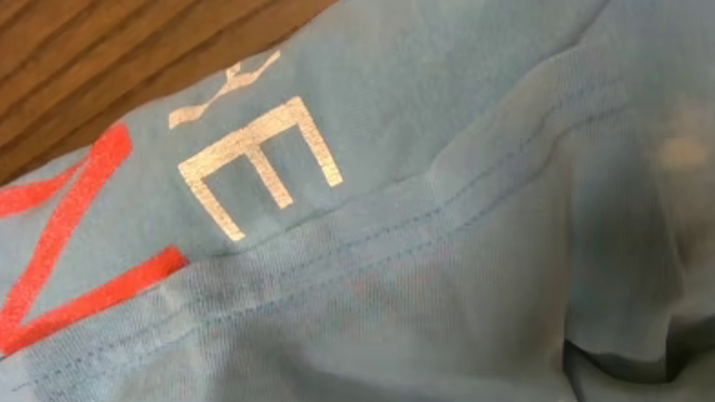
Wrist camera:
What's the distance from my viewpoint to pixel (612,208)?
Options: 0.12 meters | 0.21 meters
Answer:
0.12 meters
What's the distance from my viewpoint to pixel (35,166)?
Options: 0.19 meters | 0.72 meters | 1.40 meters | 0.37 meters
Answer:
0.19 meters
What's the distance from my viewpoint to pixel (168,264)?
Options: 0.30 meters | 0.14 meters | 0.64 meters | 0.06 meters
Answer:
0.14 meters
What's the distance from my viewpoint to pixel (230,271)?
Options: 0.14 meters | 0.09 meters | 0.06 meters | 0.21 meters
Answer:
0.14 meters
What's the distance from my viewpoint to pixel (202,37)?
Options: 0.17 meters | 0.11 meters
Answer:
0.17 meters
What's the distance from my viewpoint to pixel (319,221)?
Options: 0.06 meters | 0.14 meters | 0.30 meters | 0.65 meters
Answer:
0.14 meters
how far away is pixel (317,235) from the camera in this shot
Options: 0.27 meters | 0.14 meters
Answer:
0.14 meters
In three-dimensional space, how far apart are pixel (168,264) and pixel (202,37)?
Options: 0.07 meters | 0.05 meters | 0.03 meters
Answer:
0.07 meters
